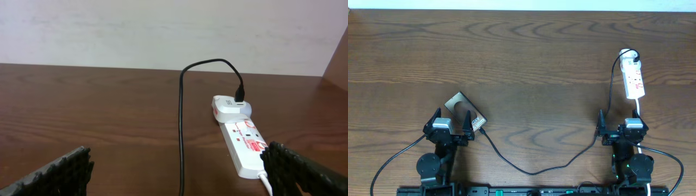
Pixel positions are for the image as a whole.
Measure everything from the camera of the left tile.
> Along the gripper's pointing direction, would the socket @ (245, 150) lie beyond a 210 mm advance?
No
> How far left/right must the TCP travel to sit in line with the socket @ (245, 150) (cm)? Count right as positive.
11.8
